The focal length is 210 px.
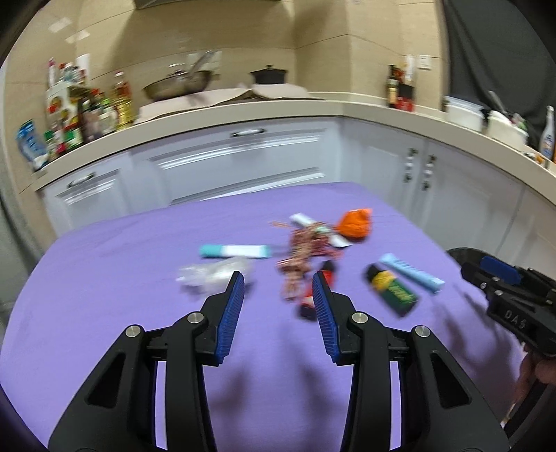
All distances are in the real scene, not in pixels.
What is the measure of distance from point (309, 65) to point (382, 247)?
1218 millimetres

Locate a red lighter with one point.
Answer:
[329,274]

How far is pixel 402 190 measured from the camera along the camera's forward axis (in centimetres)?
66.1

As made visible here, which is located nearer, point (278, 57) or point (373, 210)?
point (373, 210)

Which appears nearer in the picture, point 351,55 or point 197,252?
point 197,252

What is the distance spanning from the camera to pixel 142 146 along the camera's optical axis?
53.8 cm

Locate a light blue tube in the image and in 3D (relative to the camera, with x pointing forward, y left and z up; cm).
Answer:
(411, 273), at (21.6, -15.7, -5.8)

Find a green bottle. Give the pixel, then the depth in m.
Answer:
(392, 289), 0.191 m

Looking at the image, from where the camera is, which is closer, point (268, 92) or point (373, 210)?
point (373, 210)

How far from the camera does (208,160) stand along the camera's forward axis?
67.0cm

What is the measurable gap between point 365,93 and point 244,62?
0.714 m

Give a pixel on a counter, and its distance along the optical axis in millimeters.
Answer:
[243, 115], 632 millimeters

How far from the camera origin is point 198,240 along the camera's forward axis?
0.309 metres

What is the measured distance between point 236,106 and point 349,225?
1.813 feet

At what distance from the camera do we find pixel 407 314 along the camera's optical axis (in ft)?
0.599

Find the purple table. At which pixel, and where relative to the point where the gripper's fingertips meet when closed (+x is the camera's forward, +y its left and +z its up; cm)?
(104,278), offset (10.1, 25.9, -4.5)

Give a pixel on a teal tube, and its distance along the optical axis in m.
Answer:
(234, 251), 0.272 m

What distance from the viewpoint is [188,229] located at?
1.092 feet

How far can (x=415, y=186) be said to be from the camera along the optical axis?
60.5 centimetres

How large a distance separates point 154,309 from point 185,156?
56.1 cm

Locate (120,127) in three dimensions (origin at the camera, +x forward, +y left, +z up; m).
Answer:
(0.653, 0.676, 0.415)

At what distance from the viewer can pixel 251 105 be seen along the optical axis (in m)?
0.622

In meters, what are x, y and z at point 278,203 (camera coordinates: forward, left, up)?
(0.389, 0.003, 0.039)
